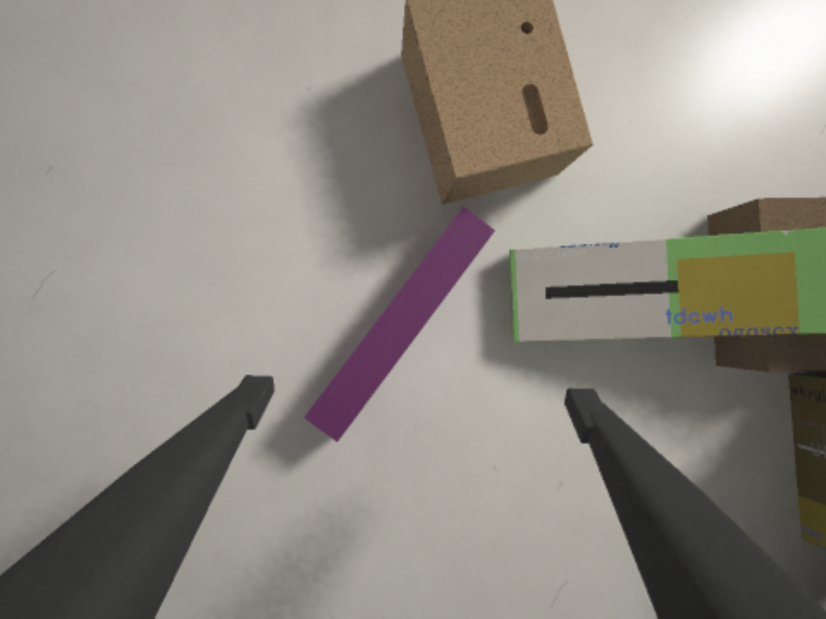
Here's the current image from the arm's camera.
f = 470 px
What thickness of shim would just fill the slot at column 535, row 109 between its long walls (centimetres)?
0.7cm

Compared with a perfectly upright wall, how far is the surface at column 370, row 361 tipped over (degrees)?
90°

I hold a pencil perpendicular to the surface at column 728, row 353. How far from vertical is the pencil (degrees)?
90°

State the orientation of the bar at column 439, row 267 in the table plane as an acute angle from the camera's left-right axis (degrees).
53°

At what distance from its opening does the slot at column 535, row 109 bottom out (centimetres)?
0.4cm

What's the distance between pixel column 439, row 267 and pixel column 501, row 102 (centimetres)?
7.3cm

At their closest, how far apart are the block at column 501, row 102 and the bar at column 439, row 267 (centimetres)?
0.7cm

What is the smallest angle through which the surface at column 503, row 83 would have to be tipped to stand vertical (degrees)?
90°

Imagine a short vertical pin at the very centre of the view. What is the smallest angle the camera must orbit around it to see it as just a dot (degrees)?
4°

